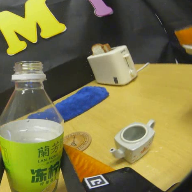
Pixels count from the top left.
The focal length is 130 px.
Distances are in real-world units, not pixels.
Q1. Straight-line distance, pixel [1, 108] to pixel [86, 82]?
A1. approximately 47.3 cm

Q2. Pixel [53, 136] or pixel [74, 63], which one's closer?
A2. pixel [53, 136]

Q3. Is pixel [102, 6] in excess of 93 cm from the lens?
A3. no

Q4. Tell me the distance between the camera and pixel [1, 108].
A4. approximately 50.8 cm

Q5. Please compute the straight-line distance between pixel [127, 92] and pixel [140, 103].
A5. approximately 10.8 cm

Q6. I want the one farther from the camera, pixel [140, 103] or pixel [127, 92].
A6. pixel [127, 92]

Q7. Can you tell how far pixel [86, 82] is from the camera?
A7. approximately 69.8 cm

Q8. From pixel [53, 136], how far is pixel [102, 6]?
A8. approximately 80.1 cm

